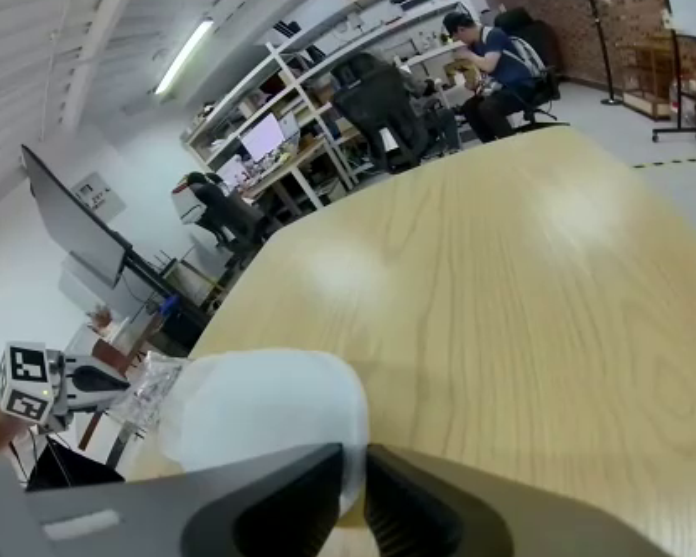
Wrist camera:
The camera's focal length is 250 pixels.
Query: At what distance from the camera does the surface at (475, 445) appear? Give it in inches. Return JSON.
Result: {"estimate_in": 3.9}
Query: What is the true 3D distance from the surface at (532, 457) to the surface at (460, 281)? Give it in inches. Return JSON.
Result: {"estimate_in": 5.2}
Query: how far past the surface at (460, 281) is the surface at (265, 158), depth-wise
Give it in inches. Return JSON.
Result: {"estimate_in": 104.3}
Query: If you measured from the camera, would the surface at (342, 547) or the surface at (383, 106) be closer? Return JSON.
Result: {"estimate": "surface at (342, 547)"}
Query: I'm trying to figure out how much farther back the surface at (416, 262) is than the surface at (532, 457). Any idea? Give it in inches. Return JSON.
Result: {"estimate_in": 6.1}
